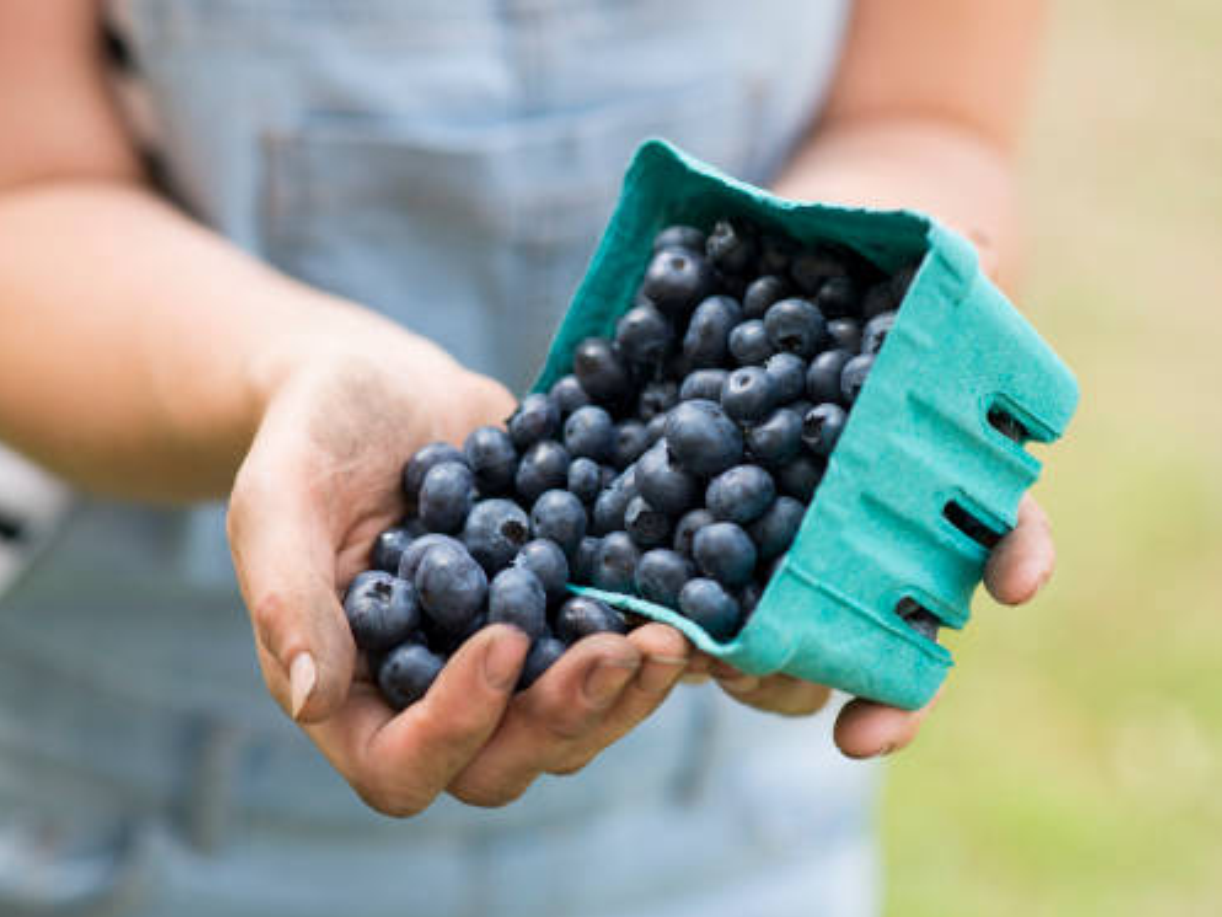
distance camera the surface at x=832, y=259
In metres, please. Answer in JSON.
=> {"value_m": 0.590}
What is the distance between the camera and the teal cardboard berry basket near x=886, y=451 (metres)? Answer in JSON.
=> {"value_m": 0.539}
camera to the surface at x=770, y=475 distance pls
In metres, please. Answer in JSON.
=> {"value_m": 0.570}
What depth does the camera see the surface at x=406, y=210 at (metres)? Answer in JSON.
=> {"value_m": 0.666}
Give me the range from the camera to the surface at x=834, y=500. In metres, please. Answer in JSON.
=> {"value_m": 0.534}
